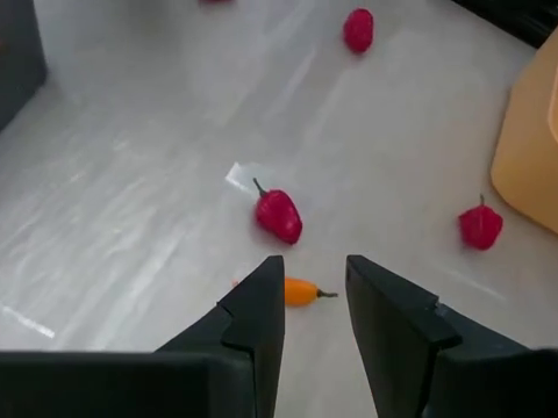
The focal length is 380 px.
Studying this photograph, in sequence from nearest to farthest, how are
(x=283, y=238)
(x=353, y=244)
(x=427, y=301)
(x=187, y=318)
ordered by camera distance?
(x=427, y=301)
(x=187, y=318)
(x=283, y=238)
(x=353, y=244)

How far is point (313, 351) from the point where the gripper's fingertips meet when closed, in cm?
14.9

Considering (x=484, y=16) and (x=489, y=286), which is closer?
(x=489, y=286)

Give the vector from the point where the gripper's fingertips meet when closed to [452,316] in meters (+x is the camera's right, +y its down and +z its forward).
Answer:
(0.022, -0.001, -0.041)

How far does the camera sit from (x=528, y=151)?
11.57 inches

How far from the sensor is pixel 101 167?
0.26 m

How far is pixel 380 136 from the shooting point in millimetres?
331

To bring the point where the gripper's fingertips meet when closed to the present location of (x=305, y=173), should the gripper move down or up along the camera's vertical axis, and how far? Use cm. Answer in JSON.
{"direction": "up", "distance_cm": 4.8}

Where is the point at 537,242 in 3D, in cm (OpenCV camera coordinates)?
(22.5, 2.9, 32.4)

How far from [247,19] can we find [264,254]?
0.23 metres

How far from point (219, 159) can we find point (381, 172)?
13.4cm

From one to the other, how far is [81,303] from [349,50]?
1.038 ft

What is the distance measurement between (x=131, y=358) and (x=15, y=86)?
0.28m

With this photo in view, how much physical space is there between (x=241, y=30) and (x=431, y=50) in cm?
20.6

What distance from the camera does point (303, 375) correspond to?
233mm

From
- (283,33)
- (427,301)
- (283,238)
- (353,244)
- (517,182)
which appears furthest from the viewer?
(283,33)

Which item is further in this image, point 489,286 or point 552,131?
point 489,286

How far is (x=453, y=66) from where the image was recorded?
39.8cm

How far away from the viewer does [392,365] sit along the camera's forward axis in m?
0.07

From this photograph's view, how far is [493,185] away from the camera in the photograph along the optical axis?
1.114 feet

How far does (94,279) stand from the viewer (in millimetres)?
226

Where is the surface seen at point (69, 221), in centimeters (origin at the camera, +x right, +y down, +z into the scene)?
(-13.3, 0.8, 23.6)

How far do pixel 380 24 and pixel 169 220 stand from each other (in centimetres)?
30.8

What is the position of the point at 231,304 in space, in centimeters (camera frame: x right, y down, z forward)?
(-0.9, 1.9, 7.4)

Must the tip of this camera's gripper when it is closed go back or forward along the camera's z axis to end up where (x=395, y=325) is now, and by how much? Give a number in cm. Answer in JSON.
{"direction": "back", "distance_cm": 3.9}

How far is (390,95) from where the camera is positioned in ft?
1.16
